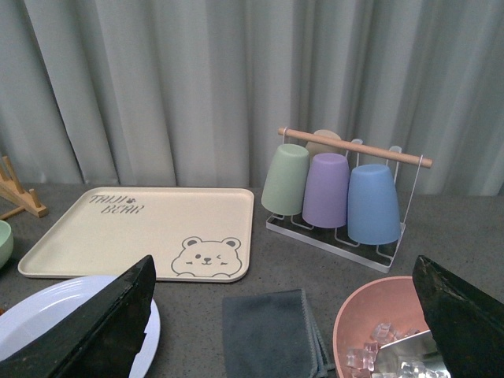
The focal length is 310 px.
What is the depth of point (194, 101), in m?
0.638
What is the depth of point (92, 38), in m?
0.605
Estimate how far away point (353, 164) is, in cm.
52.6
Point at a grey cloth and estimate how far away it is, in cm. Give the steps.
Position in the image: (272, 339)
Endpoints: (223, 340), (319, 332)
Apparent size = sqrt((319 - 223)^2 + (340 - 332)^2) = 96 px
Real size ≈ 12.2 cm
Depth = focal length * real size / apparent size = 310 * 12.2 / 96 = 39.4 cm
